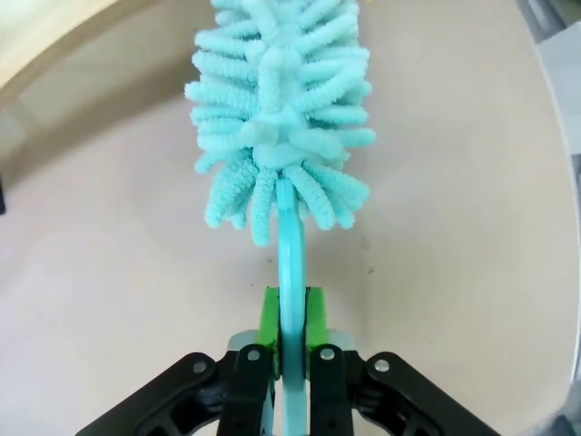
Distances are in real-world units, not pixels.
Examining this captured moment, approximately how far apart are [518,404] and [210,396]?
362 millimetres

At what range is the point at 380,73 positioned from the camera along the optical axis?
236 mm

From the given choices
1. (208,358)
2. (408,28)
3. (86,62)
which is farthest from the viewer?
(86,62)

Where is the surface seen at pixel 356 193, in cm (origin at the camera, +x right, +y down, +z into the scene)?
(2.3, -1.1, 11.5)

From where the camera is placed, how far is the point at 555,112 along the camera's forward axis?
222 mm

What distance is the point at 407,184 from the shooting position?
246mm

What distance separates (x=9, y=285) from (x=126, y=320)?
7.82 inches

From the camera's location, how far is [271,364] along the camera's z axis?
0.098m

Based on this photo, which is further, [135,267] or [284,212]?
[135,267]

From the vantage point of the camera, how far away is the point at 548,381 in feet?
0.842

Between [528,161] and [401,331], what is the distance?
19.0cm

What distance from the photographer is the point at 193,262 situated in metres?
0.271

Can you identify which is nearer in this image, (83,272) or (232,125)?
(232,125)

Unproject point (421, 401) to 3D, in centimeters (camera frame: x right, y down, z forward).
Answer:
(3.6, 4.8, 7.6)

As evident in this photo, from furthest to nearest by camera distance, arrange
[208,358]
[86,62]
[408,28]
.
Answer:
[86,62] → [408,28] → [208,358]

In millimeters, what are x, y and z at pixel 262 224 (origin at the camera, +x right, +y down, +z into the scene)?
(-10, 0, 113)

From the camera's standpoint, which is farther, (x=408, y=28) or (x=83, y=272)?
(x=83, y=272)

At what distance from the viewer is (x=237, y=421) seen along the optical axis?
75 mm

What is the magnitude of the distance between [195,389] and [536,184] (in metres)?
0.301

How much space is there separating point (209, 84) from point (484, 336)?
30.1 centimetres

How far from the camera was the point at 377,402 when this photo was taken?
3.43 inches

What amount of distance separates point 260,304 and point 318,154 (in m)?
0.189

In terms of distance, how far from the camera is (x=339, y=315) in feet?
0.872
